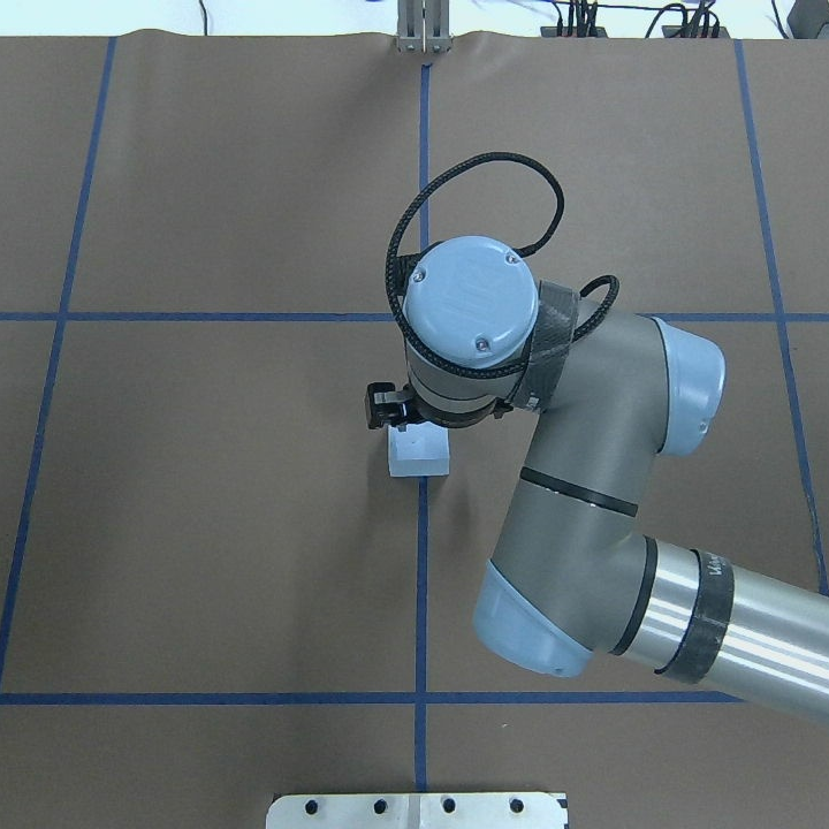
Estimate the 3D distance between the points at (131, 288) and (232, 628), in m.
0.396
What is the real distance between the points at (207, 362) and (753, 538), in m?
0.603
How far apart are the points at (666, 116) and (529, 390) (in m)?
0.669
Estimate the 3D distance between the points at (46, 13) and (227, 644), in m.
0.994
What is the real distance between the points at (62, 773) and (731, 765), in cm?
61.0
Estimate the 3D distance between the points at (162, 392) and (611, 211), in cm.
54.9
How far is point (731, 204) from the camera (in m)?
0.958
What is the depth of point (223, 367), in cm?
87.7
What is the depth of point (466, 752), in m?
0.739
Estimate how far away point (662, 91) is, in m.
1.021
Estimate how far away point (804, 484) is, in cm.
83.3
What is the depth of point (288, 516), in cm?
81.8
